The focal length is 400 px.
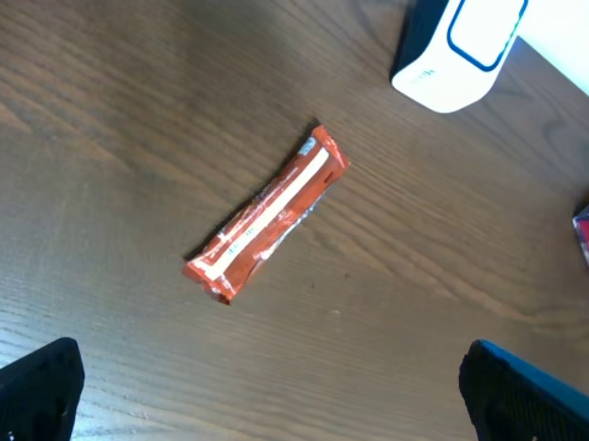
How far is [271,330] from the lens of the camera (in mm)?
349

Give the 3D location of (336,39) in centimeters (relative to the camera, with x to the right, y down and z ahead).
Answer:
(4.0, -17.3, 38.5)

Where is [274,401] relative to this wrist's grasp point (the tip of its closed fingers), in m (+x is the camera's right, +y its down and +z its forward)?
(-0.011, 0.126, 0.255)

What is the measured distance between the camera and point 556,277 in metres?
0.55

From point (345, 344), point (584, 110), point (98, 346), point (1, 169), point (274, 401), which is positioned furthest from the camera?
point (584, 110)

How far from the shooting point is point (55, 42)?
0.889 feet

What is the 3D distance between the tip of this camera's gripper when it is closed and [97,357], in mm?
241

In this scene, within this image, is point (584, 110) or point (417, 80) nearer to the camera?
point (417, 80)

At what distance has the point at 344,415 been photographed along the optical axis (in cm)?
38.5

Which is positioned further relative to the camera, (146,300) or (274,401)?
(274,401)

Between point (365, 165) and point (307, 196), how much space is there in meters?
0.08

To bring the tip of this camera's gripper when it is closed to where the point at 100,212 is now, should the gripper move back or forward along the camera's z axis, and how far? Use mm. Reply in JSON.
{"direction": "forward", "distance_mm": 189}

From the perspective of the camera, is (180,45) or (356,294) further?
(356,294)

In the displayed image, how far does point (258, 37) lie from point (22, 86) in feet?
0.62

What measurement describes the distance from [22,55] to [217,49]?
0.470 ft

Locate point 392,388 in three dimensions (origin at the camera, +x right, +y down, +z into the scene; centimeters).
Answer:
(9.9, 17.3, 41.4)

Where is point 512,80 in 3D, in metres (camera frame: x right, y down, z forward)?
(0.269, -0.174, 0.510)

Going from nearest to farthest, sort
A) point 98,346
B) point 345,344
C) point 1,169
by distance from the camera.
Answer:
1. point 1,169
2. point 98,346
3. point 345,344

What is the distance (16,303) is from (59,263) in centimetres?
3.7

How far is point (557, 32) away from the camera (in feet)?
1.61

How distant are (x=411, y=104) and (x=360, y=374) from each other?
282 mm

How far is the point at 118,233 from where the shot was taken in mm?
290

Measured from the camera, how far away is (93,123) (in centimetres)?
28.2

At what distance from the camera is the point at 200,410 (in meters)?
0.32

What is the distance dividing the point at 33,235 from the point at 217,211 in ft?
0.44

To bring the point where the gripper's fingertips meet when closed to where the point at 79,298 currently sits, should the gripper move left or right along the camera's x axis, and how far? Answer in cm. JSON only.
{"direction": "left", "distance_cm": 14.8}

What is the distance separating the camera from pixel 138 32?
0.30m
